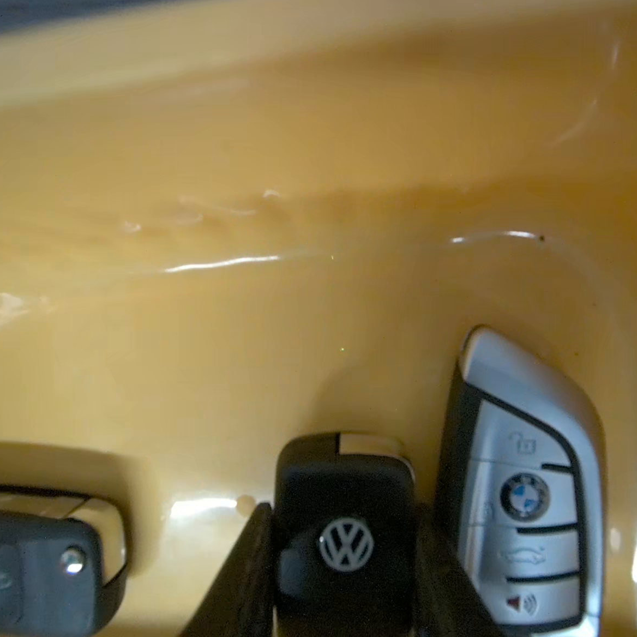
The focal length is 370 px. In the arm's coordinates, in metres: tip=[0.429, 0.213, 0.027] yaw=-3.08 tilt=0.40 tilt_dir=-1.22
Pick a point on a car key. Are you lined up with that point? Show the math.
Car key: at (347, 481)
Where the gripper would land: (355, 520)
Error right in the image ≈ 0.000 m
Error up in the image ≈ 0.019 m
Image right, in the arm's axes = (cos(yaw), sin(yaw)) = (cos(-3.08), sin(-3.08)) = (-0.998, -0.062)
Image up, in the arm's axes = (-sin(yaw), cos(yaw)) = (0.062, -0.998)
Move = error right · image right + error up · image up = 0.000 · (-0.998, -0.062) + 0.019 · (0.062, -0.998) = (0.001, -0.019) m
Target = tip + move = (0.429, 0.213) + (0.001, -0.019) = (0.430, 0.194) m
Length of the move = √(0.001² + (-0.019)²) = 0.019 m
Lined up (within 0.02 m)? 0.019 < 0.02, so yes
